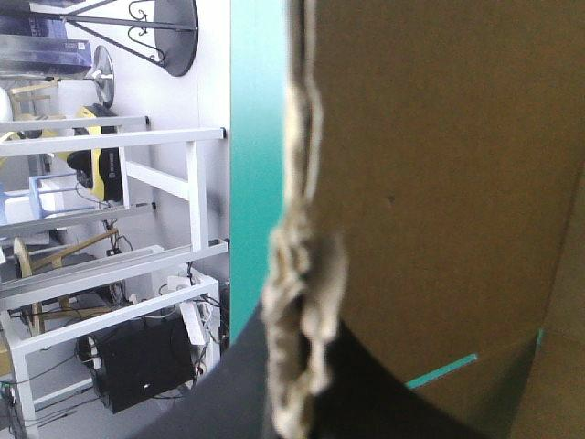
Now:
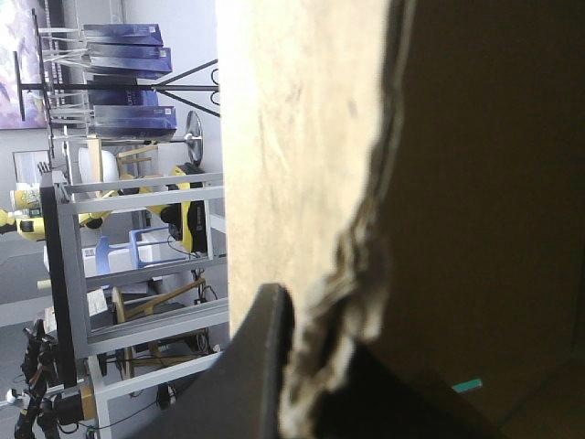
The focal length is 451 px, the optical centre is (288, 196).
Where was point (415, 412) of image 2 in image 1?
on the gripper
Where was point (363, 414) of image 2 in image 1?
on the gripper
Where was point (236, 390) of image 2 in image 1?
on the gripper
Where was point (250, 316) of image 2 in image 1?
on the gripper
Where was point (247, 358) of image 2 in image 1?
on the gripper
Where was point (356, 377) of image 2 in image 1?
on the gripper
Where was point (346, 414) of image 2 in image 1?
on the gripper
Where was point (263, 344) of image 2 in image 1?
on the gripper
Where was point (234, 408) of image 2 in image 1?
on the gripper
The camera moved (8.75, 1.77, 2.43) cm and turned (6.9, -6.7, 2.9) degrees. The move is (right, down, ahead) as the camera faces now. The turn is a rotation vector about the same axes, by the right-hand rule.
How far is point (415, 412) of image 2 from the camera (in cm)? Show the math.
In image 1: it moves with the camera, so can't triangulate
Estimated depth: about 6.3 cm
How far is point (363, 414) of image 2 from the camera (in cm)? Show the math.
In image 1: it moves with the camera, so can't triangulate
Estimated depth: about 6.3 cm
